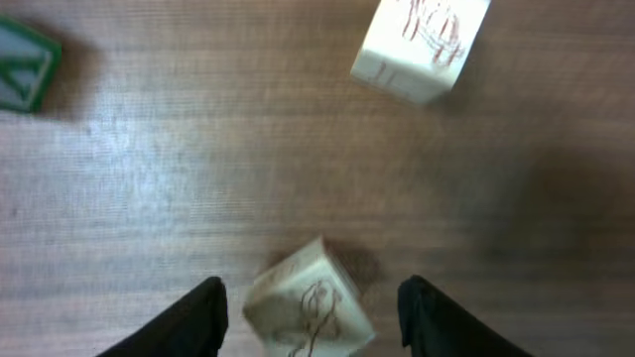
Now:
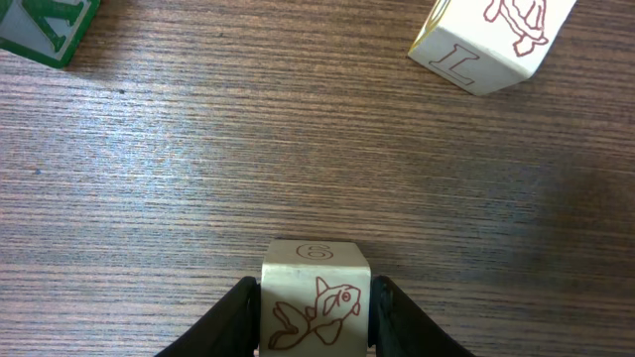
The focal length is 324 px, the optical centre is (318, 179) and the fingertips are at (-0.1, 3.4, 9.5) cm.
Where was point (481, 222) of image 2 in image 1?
[438, 222]
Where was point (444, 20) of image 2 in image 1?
[367, 42]
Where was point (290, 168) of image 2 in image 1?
[250, 187]
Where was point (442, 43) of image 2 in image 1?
[371, 62]
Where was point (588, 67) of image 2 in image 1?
[520, 69]
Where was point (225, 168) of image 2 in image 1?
[190, 193]
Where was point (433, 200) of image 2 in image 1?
[389, 206]
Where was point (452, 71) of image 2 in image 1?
[390, 85]
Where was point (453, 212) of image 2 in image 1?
[410, 215]
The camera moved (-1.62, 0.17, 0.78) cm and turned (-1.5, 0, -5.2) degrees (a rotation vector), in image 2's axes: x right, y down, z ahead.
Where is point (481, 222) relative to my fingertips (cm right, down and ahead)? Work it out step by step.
In image 1: (438, 222)
Lens distortion: small
Without the rotation = (438, 222) rotated by (1.5, 0, 5.2) degrees = (434, 224)
Shift in x = 434 - 481 = -47 px
Pixels from centre = 434 - 318 = 116 px
Depth = (focal length · move right - pixels from centre · move ahead) / shift = (324 · (-1.62) - 116 · 0.78) / (-47) = (-524.88 - 90.48) / (-47) = -615.36 / (-47) = 13.1 cm
Right of the camera = (x - centre x) · depth / focal length = (481 - 318) · 13.1 / 324 = 6.6 cm
Down from the camera = (y - centre y) · depth / focal length = (222 - 179) · 13.1 / 324 = 1.7 cm
Offset = (right, down, depth) - fingertips = (6.6, 1.7, 13.1) - (-0.1, 3.4, 9.5) = (6.7, -1.7, 3.6) cm
Between the fingers? no
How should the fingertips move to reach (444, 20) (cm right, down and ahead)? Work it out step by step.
In image 1: (367, 42)
Lens distortion: small
Without the rotation = (367, 42) rotated by (1.5, 0, 5.2) degrees = (380, 37)
Shift in x = 380 - 444 = -64 px
Pixels from centre = 380 - 318 = 62 px
Depth = (focal length · move right - pixels from centre · move ahead) / shift = (324 · (-1.62) - 62 · 0.78) / (-64) = (-524.88 - 48.36) / (-64) = -573.24 / (-64) = 9.0 cm
Right of the camera = (x - centre x) · depth / focal length = (444 - 318) · 9.0 / 324 = 3.5 cm
Down from the camera = (y - centre y) · depth / focal length = (20 - 179) · 9.0 / 324 = -4.4 cm
Offset = (right, down, depth) - fingertips = (3.5, -4.4, 9.0) - (-0.1, 3.4, 9.5) = (3.6, -7.8, -0.5) cm
Between the fingers? no
